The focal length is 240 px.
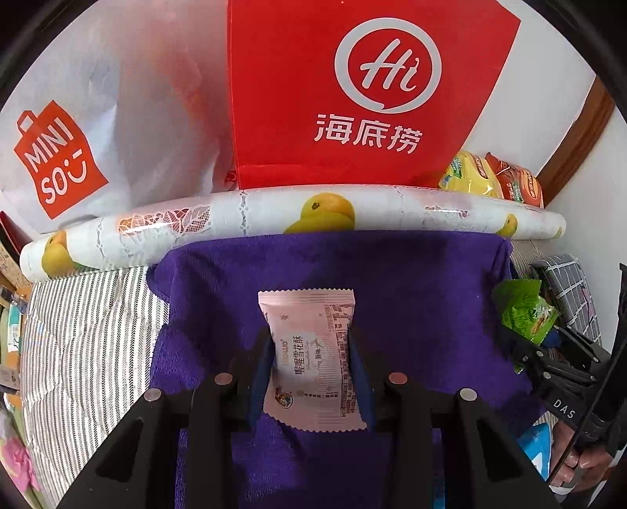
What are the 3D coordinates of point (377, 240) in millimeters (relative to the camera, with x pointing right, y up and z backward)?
(55, 25, -188)

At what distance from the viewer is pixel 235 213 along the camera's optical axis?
0.509 feet

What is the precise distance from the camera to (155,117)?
0.380 ft

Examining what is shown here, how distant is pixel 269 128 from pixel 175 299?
141mm

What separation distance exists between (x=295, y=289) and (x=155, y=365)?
0.113 m

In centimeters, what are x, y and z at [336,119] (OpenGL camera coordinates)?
(2.1, 11.9, -15.9)

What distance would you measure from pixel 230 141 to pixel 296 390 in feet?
0.731

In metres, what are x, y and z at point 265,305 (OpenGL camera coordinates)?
(-0.023, -0.018, -0.124)

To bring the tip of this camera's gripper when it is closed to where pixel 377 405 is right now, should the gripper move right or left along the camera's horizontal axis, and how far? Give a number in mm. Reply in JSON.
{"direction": "right", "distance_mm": 22}

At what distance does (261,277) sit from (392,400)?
0.131 meters

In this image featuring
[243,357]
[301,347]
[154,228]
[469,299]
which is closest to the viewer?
[243,357]

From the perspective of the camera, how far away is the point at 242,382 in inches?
2.96

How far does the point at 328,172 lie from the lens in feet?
0.674

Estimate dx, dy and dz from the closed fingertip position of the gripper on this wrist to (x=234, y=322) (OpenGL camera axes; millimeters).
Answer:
(-53, -1, -31)

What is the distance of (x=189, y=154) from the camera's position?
0.548ft

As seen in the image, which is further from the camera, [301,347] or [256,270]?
[256,270]

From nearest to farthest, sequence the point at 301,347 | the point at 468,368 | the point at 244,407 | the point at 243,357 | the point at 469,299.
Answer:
the point at 244,407 → the point at 243,357 → the point at 301,347 → the point at 468,368 → the point at 469,299

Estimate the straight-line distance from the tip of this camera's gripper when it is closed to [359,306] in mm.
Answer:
68

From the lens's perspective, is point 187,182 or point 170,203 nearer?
point 170,203

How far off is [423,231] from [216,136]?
20.8 cm

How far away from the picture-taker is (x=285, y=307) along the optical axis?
0.400ft

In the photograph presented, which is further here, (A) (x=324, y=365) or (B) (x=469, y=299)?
(B) (x=469, y=299)

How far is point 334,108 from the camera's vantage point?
14.9 cm

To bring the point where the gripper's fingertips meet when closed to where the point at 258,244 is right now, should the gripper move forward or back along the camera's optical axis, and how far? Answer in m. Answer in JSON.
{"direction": "forward", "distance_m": 0.038}

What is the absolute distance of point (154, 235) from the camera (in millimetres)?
145

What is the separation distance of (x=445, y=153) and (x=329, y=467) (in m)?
0.287

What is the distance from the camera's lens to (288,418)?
103 millimetres
